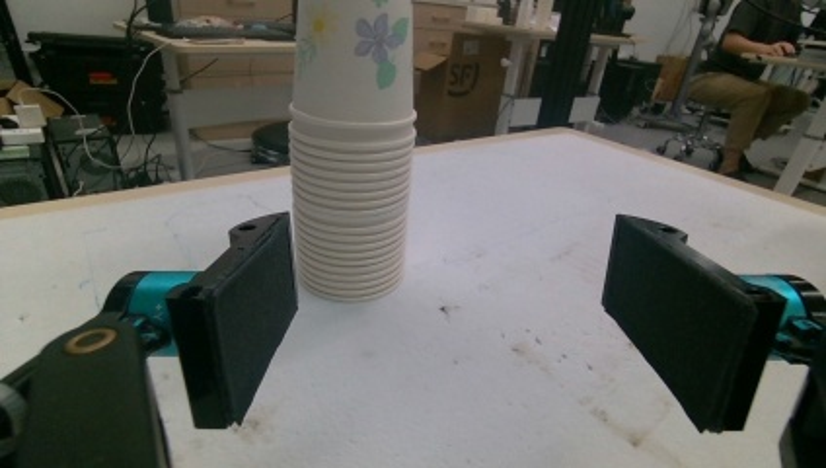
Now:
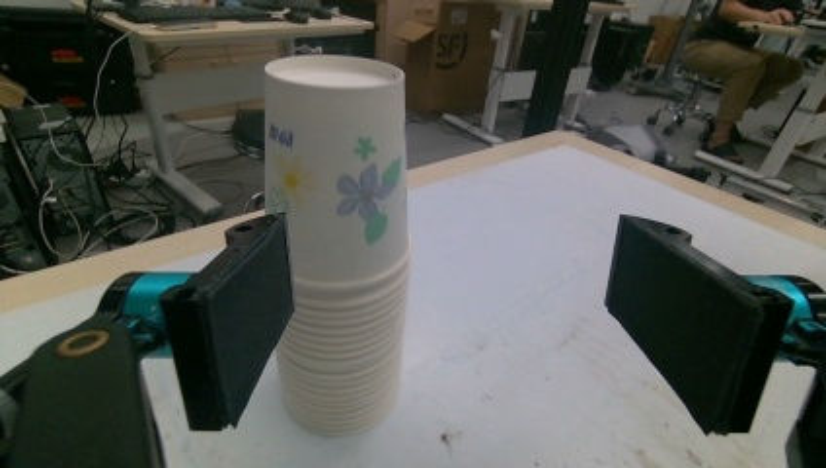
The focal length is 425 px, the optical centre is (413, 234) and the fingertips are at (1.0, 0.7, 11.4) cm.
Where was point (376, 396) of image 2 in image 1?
[384, 263]
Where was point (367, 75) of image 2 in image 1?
out of view
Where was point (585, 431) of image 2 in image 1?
[574, 313]
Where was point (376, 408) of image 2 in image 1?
[383, 277]
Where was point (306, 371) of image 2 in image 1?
[319, 224]
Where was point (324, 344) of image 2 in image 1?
[337, 191]
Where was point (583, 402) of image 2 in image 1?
[573, 295]
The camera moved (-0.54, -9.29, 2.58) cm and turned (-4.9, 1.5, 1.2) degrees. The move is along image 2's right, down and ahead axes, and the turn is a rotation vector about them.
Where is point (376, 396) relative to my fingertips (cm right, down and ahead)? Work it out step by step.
Match in image 1: (384, 263)
Lens distortion: small
With the camera's turn undone = (384, 263) rotated by (4.9, -1.5, -1.2) degrees = (373, 227)
Parallax in y = 227 - 396 = -169 px
Pixels from centre = 227 - 234 = -7 px
Depth = (focal length × move down - pixels from centre × move ahead) / parallax = (425 × (-9.29) - (-7) × 2.58) / (-169) = (-3948.25 - (-18.06)) / (-169) = -3930.19 / (-169) = 23.3 cm
Right of the camera = (x - centre x) × depth / focal length = (376 - 413) × 23.3 / 425 = -2.0 cm
Down from the camera = (y - centre y) × depth / focal length = (396 - 234) × 23.3 / 425 = 8.9 cm
Offset = (right, down, depth) - fingertips = (-2.0, 8.9, 23.3) - (1.0, 0.7, 11.4) = (-3.0, 8.2, 11.9) cm
If I closed now, would that point be between the fingertips? no
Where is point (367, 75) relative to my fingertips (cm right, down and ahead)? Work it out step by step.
Match in image 1: out of view, so can't triangulate
Depth by eye ≈ 16.0 cm
Right of the camera = (x - centre x) × depth / focal length = (367 - 413) × 16.0 / 425 = -1.7 cm
Down from the camera = (y - centre y) × depth / focal length = (75 - 234) × 16.0 / 425 = -6.0 cm
Offset = (right, down, depth) - fingertips = (-1.7, -6.0, 16.0) - (1.0, 0.7, 11.4) = (-2.7, -6.7, 4.6) cm
If I closed now, would that point be between the fingertips? no
